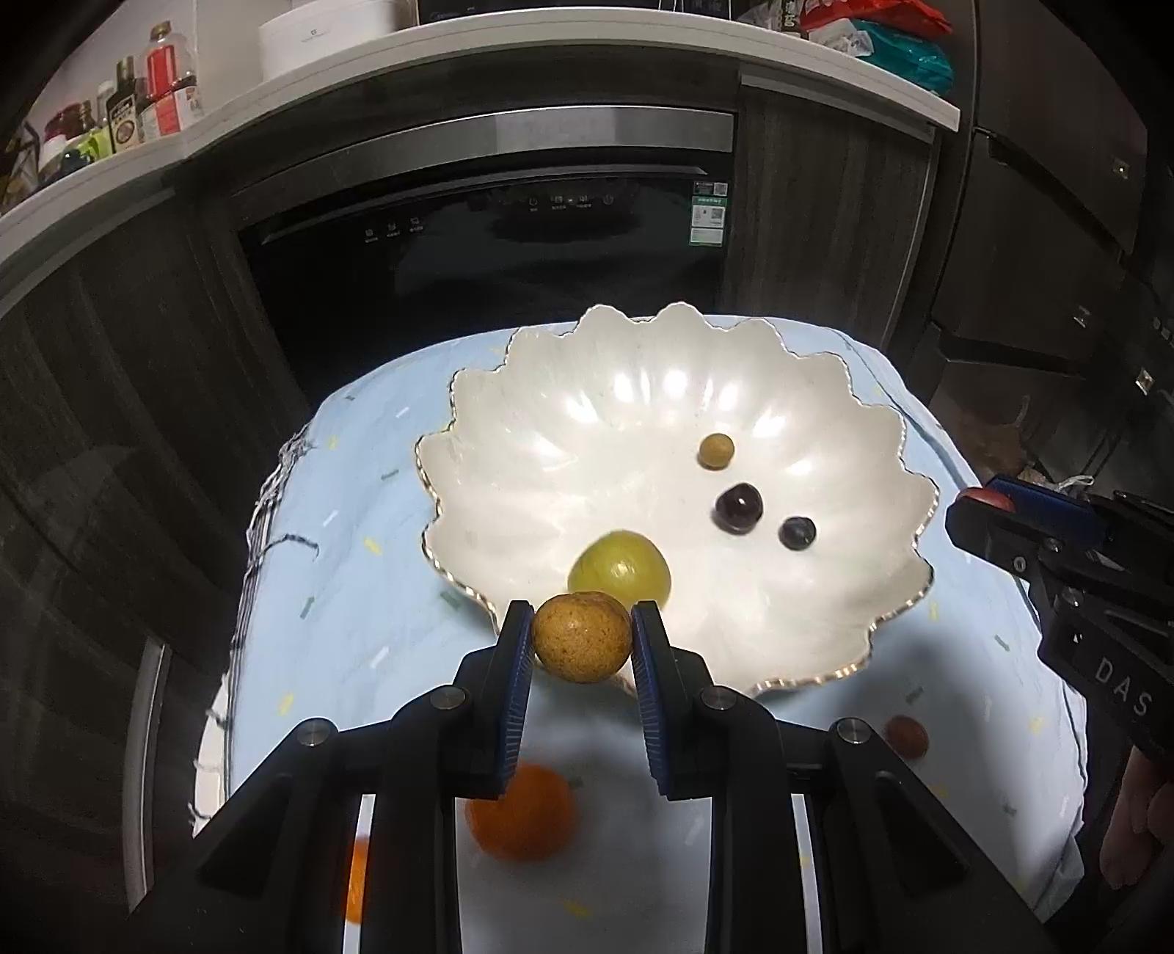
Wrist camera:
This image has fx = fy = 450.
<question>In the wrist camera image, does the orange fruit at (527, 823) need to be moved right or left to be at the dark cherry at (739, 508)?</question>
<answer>right</answer>
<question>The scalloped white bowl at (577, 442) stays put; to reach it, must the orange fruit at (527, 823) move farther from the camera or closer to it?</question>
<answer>farther</answer>
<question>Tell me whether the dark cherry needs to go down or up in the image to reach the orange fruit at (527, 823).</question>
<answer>down</answer>
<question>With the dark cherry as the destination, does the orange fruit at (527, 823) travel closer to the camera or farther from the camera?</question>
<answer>farther</answer>
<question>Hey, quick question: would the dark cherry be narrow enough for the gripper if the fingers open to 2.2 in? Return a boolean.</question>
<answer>True</answer>
